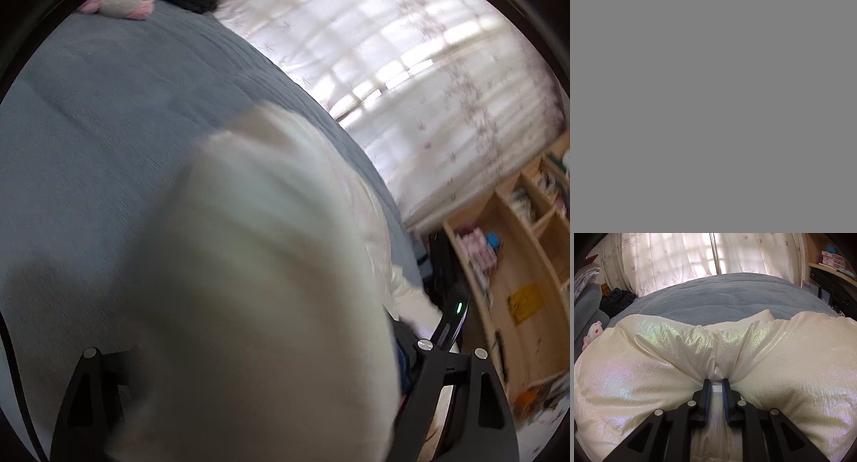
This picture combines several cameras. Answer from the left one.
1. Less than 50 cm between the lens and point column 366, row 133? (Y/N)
N.
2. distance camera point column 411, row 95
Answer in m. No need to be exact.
0.76 m.
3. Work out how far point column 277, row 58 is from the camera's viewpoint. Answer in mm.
738 mm.
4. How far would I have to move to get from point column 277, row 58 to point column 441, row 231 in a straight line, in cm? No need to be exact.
123 cm.
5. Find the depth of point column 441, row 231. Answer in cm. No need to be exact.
103 cm.
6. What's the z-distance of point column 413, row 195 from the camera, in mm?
1033 mm.
